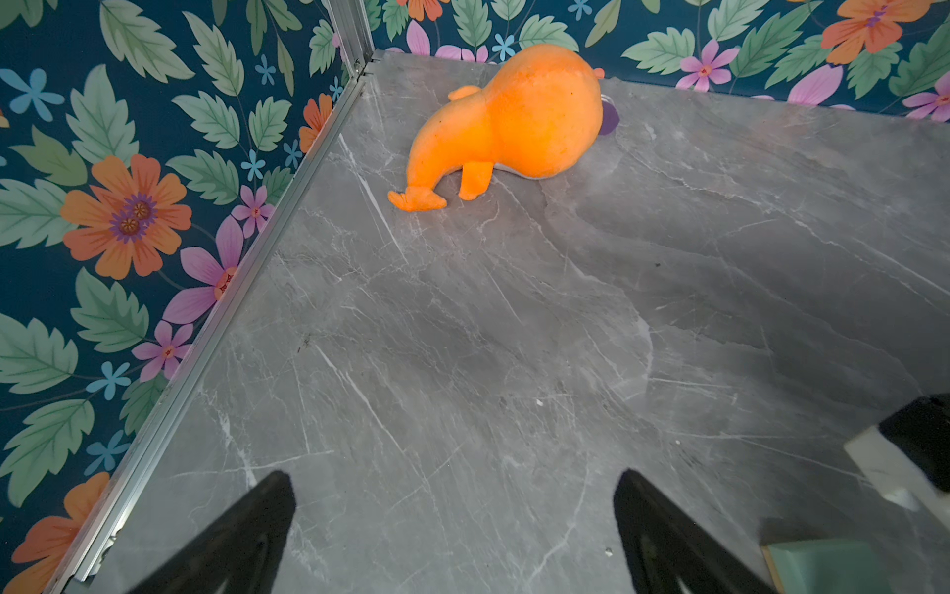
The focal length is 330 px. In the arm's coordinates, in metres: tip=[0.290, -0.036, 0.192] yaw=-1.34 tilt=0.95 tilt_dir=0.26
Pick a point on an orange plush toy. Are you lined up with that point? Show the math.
Orange plush toy: at (522, 126)
Where the gripper would land, going straight down: (469, 484)
Offset right in the picture: about 0.055 m
Offset up in the picture: about 0.274 m
Picture right, in the arm's axes = (cos(yaw), sin(yaw)) = (cos(-1.34), sin(-1.34)) = (0.229, -0.973)
Picture up, in the arm's axes = (-sin(yaw), cos(yaw)) = (0.973, 0.229)
Move = offset right * picture right + offset up * picture up = 0.055 * (0.229, -0.973) + 0.274 * (0.973, 0.229) = (0.279, 0.009) m
Goal = tip + move = (0.290, -0.036) + (0.279, 0.009) = (0.569, -0.027) m
Length of the move = sqrt(0.279^2 + 0.009^2) = 0.279 m
Lined up (within 0.02 m)? 0.279 >= 0.02, so no
